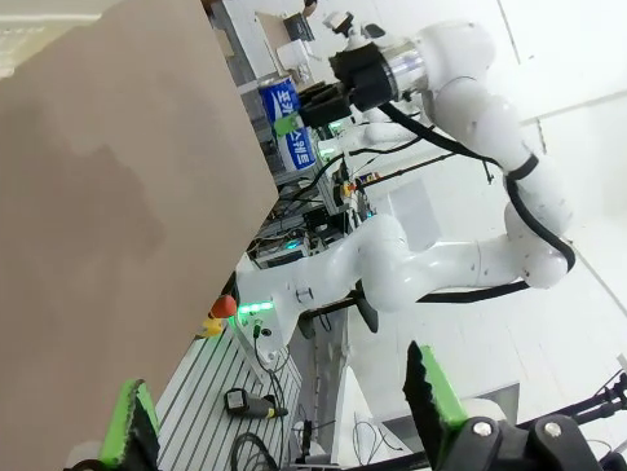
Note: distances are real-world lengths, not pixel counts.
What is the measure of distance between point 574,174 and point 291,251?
3174 mm

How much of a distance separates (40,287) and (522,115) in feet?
15.09

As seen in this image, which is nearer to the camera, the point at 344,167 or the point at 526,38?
the point at 344,167

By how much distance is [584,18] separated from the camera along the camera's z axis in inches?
143.97

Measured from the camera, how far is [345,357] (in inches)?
171.10

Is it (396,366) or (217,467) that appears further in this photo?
(396,366)

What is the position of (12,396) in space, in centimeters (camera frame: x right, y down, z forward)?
(-23.0, 12.3, 29.2)

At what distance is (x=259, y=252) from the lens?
316.2 cm

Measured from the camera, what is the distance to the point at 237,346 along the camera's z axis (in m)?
0.97

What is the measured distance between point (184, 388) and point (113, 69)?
1.716ft

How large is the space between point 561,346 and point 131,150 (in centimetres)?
376.6

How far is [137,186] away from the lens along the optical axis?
21.71 inches

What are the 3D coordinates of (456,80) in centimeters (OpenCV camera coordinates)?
(21.1, -22.6, 64.0)

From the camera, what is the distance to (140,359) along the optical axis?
0.46 metres

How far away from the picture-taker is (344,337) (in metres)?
4.50

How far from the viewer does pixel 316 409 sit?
3.50m

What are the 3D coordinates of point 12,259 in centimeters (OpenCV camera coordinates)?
(-25.0, 1.9, 33.3)

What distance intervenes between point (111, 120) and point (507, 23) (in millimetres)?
4309

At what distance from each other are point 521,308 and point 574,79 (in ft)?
7.48

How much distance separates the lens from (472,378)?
11.667ft

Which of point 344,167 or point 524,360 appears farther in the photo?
point 524,360

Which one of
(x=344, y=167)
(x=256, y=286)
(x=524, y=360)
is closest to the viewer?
(x=256, y=286)

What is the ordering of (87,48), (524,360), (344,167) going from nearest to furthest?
1. (87,48)
2. (344,167)
3. (524,360)
